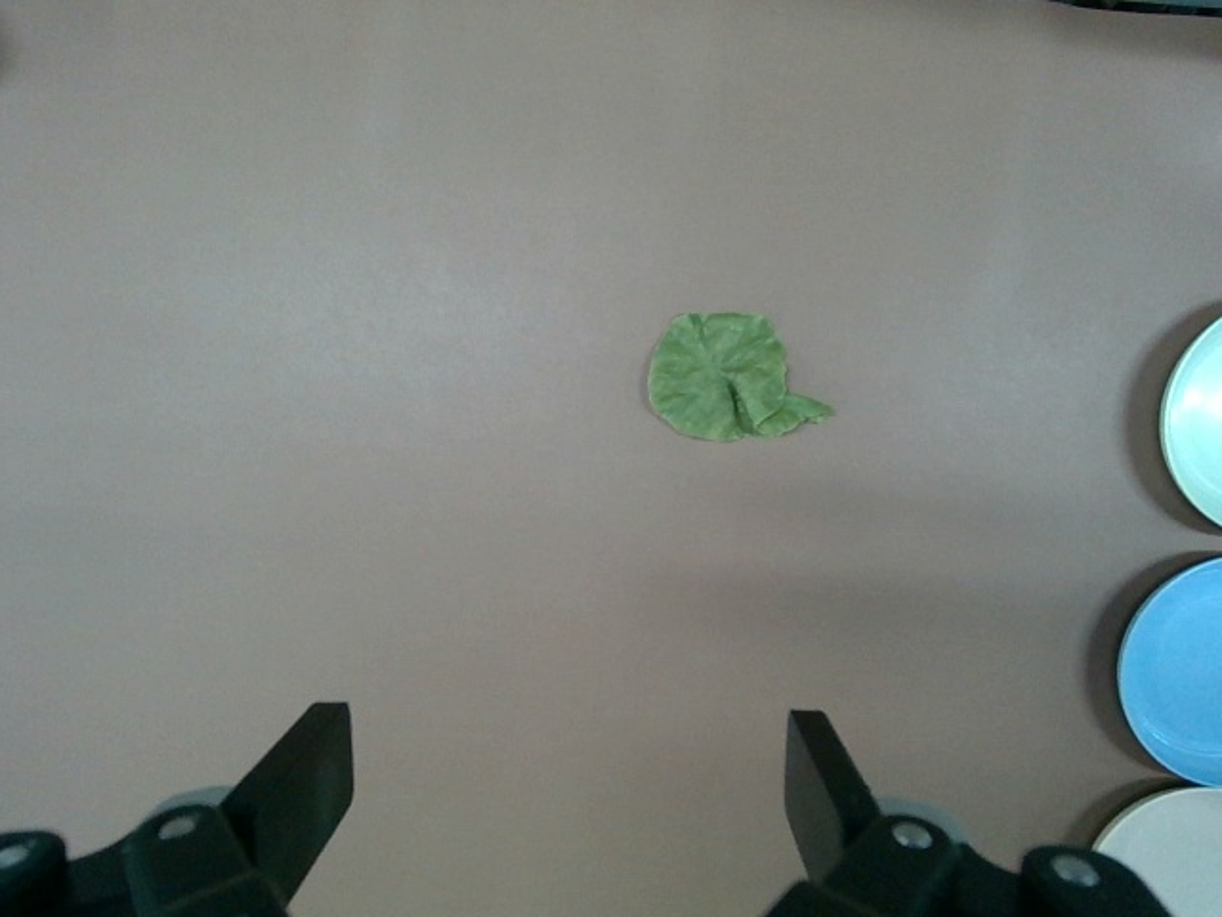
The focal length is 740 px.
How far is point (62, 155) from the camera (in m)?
0.605
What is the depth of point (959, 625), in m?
0.628
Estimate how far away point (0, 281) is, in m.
0.614
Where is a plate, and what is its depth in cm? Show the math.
Position in the image: (1169, 669)
Edge pixels: (1169, 579), (1169, 768)
Apparent size = 768 − 579 = 189 px
Real size ≈ 16.4 cm
Distance from the camera = focal length × real size / apparent size = 740 × 16.4 / 189 = 64.2 cm
